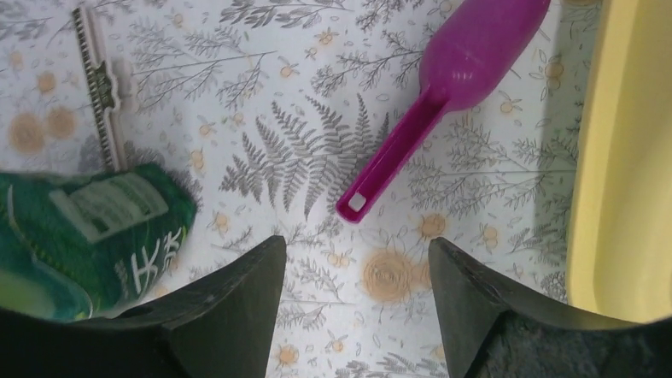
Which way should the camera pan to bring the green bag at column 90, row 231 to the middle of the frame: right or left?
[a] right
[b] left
b
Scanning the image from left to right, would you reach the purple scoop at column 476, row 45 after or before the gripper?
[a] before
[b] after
b
